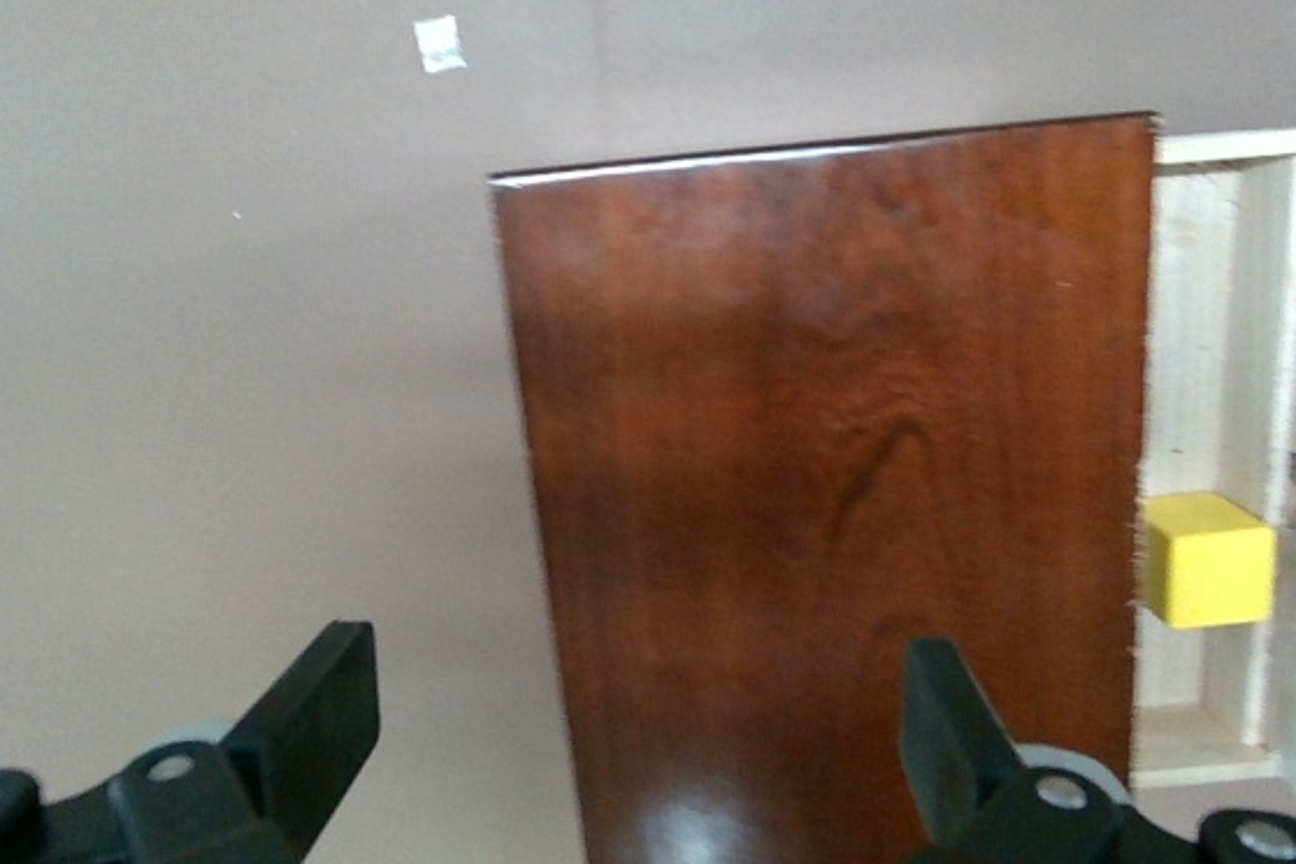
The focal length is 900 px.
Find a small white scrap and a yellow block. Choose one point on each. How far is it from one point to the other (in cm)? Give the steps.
Small white scrap: pixel (437, 36), depth ≈ 52.6 cm
Yellow block: pixel (1211, 556), depth ≈ 42.4 cm
Difference across the image ≈ 48.3 cm
Depth difference = 52.6 − 42.4 = 10.2 cm
Straight-line distance = √(difference across the image² + depth difference²) = √(48.3² + 10.2²) = 49.4 cm
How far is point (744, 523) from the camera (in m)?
0.378
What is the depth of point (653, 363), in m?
0.362
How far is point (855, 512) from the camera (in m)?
0.376
